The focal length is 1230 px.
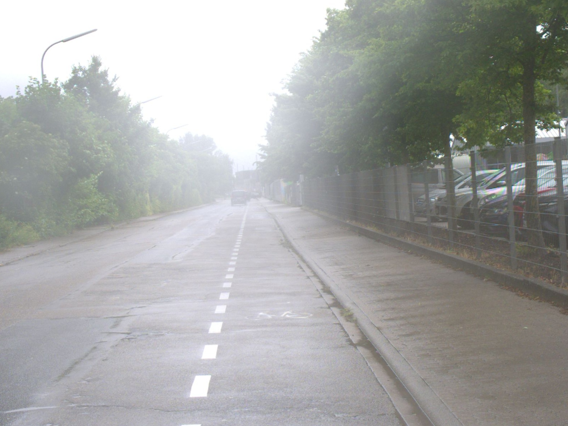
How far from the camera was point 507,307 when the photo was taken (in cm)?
1305

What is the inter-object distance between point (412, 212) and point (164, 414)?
778 inches

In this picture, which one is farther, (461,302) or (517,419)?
(461,302)

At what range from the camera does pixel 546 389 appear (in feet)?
27.2

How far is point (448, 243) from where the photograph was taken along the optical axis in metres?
22.4

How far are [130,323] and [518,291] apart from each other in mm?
4561

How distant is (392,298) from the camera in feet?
49.2

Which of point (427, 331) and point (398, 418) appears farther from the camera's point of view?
point (427, 331)

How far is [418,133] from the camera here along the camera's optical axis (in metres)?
29.5

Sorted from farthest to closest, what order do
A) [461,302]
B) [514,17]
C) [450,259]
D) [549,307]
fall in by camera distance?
[450,259] → [514,17] → [461,302] → [549,307]

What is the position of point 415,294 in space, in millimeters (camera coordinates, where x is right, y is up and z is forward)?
(1644, -1013, 15406)

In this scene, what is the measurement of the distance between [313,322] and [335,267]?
27.7 ft

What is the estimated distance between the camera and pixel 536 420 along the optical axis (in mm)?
7343

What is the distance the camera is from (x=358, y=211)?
43.5m

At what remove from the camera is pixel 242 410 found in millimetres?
8268

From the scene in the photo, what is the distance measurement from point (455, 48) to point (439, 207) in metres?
7.44

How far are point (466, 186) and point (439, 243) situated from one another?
334cm

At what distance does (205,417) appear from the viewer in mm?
8062

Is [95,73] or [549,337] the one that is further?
[95,73]

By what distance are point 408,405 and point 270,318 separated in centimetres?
563

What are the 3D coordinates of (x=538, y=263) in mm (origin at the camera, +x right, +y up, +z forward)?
(3279, -649, 15915)

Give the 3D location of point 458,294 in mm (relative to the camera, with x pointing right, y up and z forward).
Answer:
(2098, -980, 14874)

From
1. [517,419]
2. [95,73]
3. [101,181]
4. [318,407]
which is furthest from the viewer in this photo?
[95,73]
